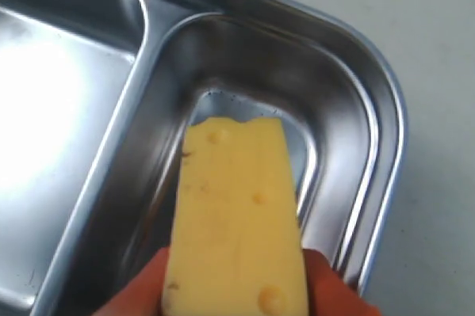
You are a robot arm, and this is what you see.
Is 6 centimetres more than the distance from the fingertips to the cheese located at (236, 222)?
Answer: yes
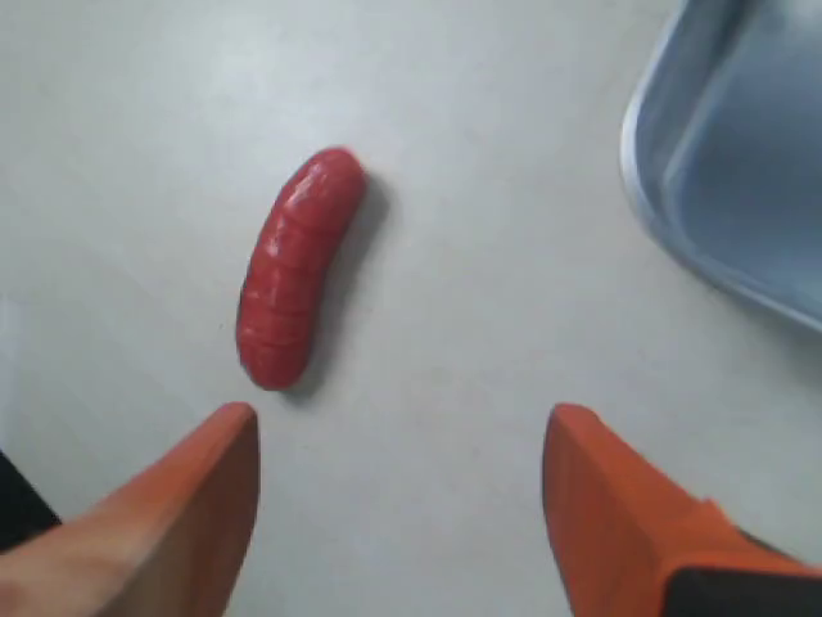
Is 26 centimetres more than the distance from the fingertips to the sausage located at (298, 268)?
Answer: yes
